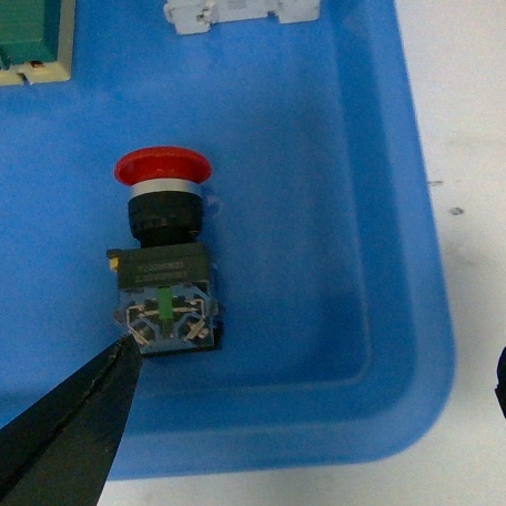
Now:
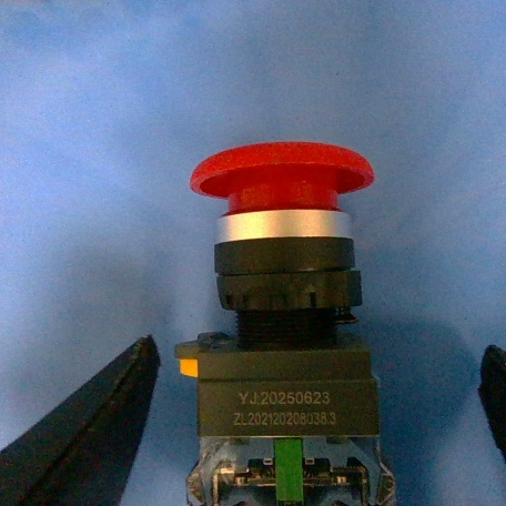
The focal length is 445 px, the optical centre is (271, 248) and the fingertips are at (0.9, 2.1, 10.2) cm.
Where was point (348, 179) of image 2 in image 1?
[195, 165]
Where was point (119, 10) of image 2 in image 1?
[74, 90]
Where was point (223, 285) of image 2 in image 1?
[131, 221]
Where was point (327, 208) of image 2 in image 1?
[183, 178]
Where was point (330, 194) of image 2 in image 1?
[185, 172]
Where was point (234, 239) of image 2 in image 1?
[135, 195]
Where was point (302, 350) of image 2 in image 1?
[170, 245]
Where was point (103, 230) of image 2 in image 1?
[65, 210]
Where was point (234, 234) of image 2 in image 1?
[135, 193]
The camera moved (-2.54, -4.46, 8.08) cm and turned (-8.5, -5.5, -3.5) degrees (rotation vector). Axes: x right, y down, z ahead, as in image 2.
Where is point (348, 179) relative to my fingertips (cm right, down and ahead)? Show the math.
In image 1: (195, 165)
Lens distortion: small
Corrected for the turn = (195, 165) rotated by (8.5, 5.5, 3.5) degrees = (244, 92)
Disparity in x = 244 − 348 = -104 px
Pixels from centre = 244 − 271 = -27 px
Depth = (focal length × move right − pixels from centre × move ahead) ÷ disparity = (445 × (-2.54) − (-27) × 8.08) ÷ (-104) = (-1130.3 − (-218.16)) ÷ (-104) = -912.14 ÷ (-104) = 8.8 cm
Right of the camera = (x − centre x) × depth ÷ focal length = (348 − 271) × 8.8 ÷ 445 = 1.5 cm
Down from the camera = (y − centre y) × depth ÷ focal length = (179 − 248) × 8.8 ÷ 445 = -1.4 cm
Offset = (right, down, depth) − fingertips = (1.5, -1.4, 8.8) − (0.9, 2.1, 10.2) = (0.6, -3.5, -1.4) cm
Between the fingers? no
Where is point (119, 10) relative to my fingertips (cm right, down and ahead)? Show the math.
In image 1: (74, 90)
Lens distortion: small
Corrected for the turn = (74, 90) rotated by (8.5, 5.5, 3.5) degrees = (124, 7)
Disparity in x = 124 − 119 = 5 px, too small to triangulate
Estimated depth ≈ 12.2 cm
Right of the camera = (x − centre x) × depth ÷ focal length = (119 − 271) × 12.2 ÷ 445 = -4.2 cm
Down from the camera = (y − centre y) × depth ÷ focal length = (10 − 248) × 12.2 ÷ 445 = -6.5 cm
Offset = (right, down, depth) − fingertips = (-4.2, -6.5, 12.2) − (0.9, 2.1, 10.2) = (-5.1, -8.6, 2.0) cm
Between the fingers? no
